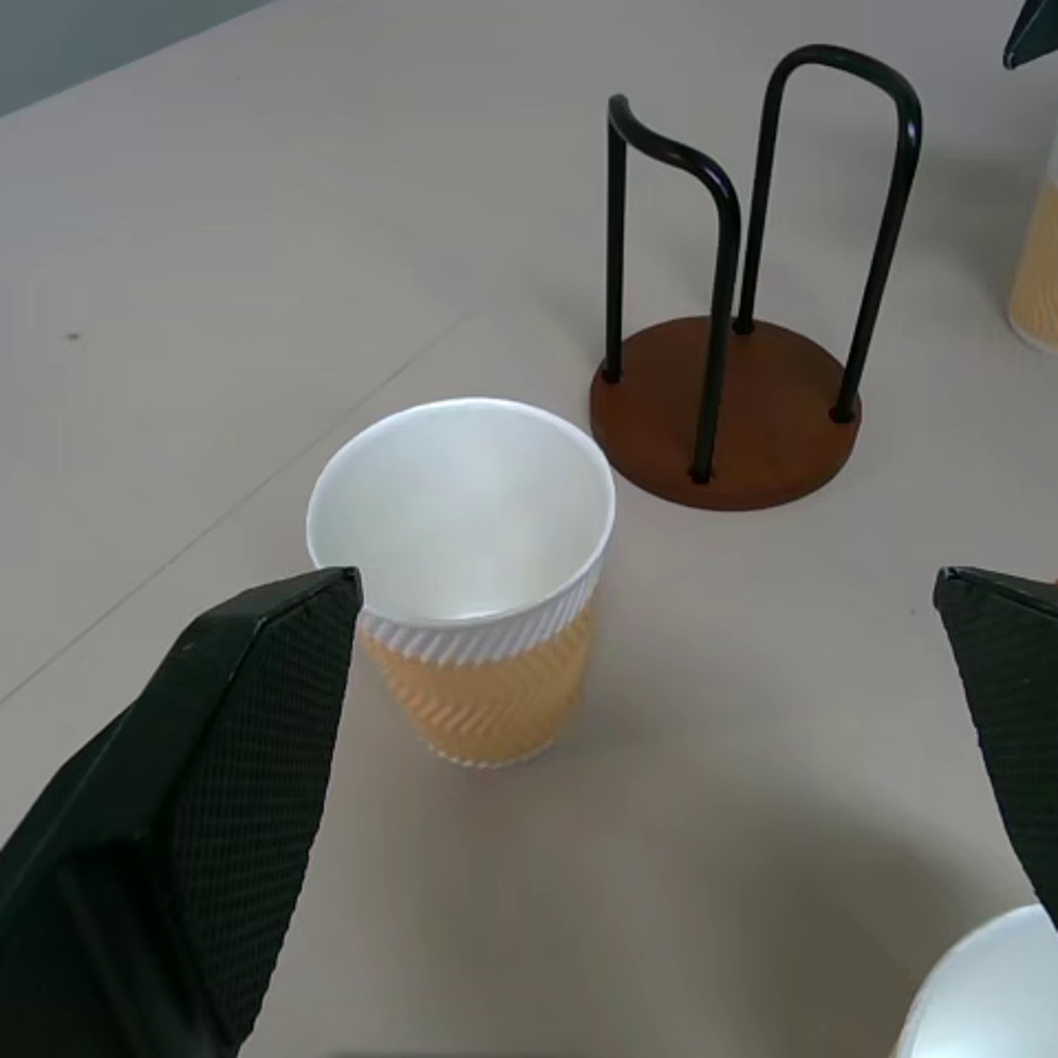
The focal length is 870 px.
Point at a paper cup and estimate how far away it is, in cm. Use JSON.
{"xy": [472, 505], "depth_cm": 23.9}
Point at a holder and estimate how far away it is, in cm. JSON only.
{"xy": [781, 441], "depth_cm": 32.4}
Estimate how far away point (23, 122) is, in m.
0.543
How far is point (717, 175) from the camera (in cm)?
23.7
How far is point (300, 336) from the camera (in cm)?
38.8
